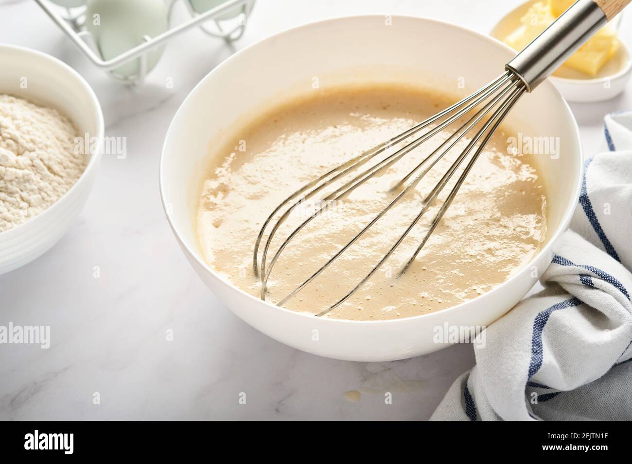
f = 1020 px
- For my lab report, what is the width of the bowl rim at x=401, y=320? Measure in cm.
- 21.4 centimeters.
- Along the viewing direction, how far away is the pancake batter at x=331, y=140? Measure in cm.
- 63.2 centimeters.
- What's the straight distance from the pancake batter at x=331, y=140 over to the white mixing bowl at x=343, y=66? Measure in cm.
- 5.7 centimeters.
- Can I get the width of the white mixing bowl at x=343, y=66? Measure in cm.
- 24.9 centimeters.
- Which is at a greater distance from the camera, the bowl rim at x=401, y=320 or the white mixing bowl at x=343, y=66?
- The white mixing bowl.
